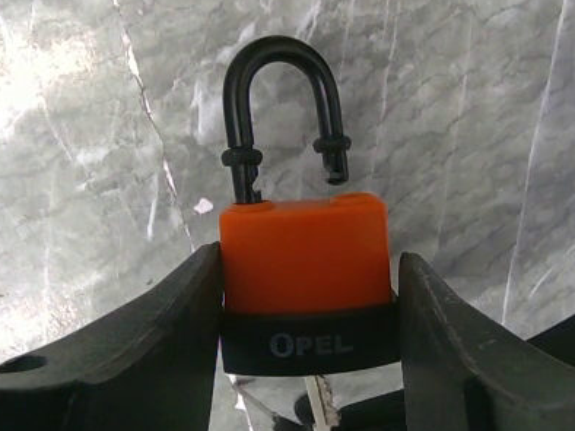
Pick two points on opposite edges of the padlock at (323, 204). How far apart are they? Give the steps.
Physical size ≈ 3.7 cm
Edges: (230, 207), (382, 203)
Size in the image = √((382 - 230)² + (207 - 203)²) = 152 px
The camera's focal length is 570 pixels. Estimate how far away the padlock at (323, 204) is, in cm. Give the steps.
Distance = focal length × physical size / size in the image = 570 × 3.7 / 152 = 13.9 cm
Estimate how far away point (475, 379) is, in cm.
7.0
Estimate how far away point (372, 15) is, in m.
0.220
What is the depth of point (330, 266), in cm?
14.1
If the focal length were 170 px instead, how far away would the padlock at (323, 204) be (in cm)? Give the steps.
Distance = focal length × physical size / size in the image = 170 × 3.7 / 152 = 4.1 cm
